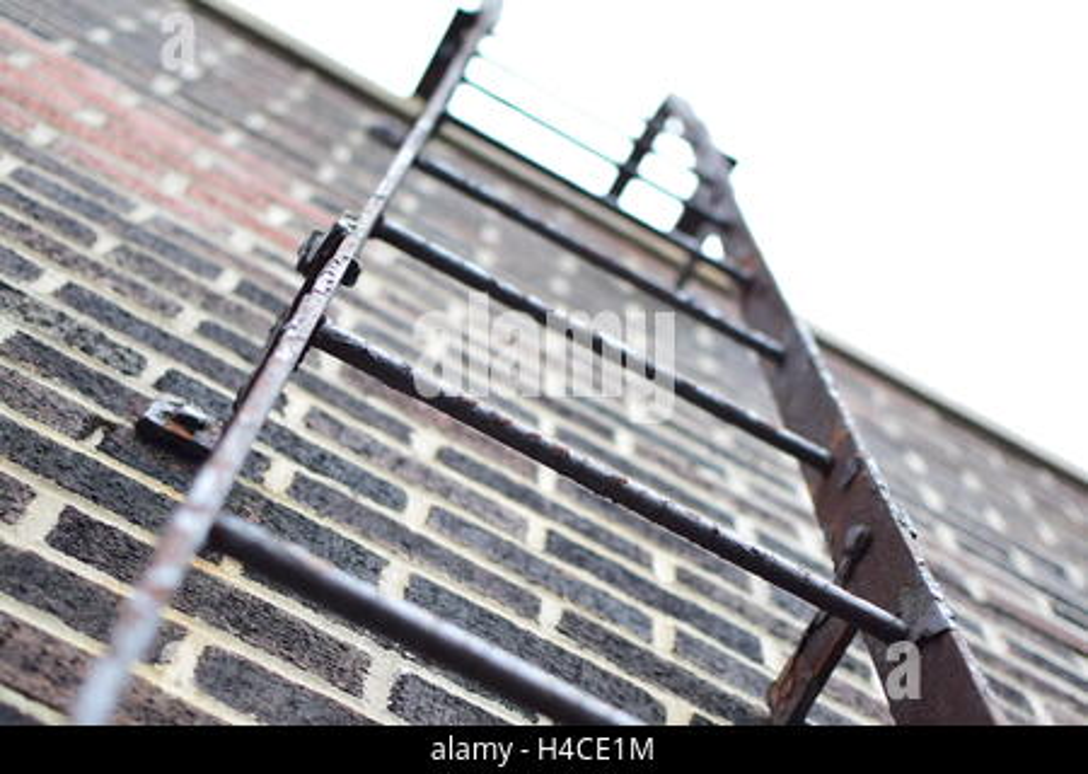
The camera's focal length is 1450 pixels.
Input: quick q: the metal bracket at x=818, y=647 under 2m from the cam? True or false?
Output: True
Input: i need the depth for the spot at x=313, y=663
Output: 0.858m
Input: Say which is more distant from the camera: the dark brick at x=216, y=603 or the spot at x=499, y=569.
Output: The spot at x=499, y=569
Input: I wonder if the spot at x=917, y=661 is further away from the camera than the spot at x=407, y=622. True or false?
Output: True
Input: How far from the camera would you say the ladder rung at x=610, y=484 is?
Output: 0.851m
